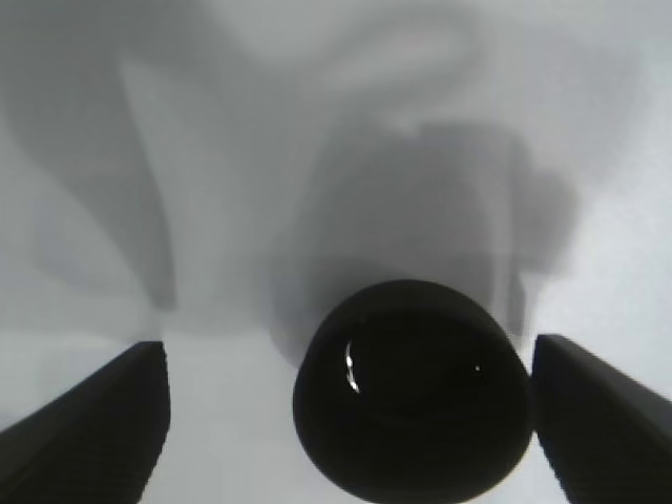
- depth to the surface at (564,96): 13 centimetres
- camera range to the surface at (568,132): 13 centimetres
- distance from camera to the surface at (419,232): 14 centimetres
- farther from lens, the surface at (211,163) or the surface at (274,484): the surface at (274,484)
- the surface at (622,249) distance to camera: 14 centimetres
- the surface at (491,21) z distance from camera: 12 centimetres
